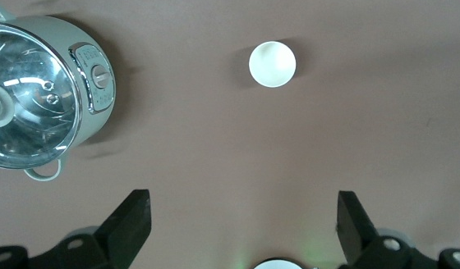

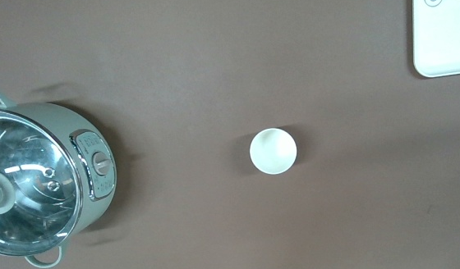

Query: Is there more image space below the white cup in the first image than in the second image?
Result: yes
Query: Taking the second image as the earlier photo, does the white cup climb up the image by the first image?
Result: yes
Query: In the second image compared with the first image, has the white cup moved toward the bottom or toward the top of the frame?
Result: toward the bottom
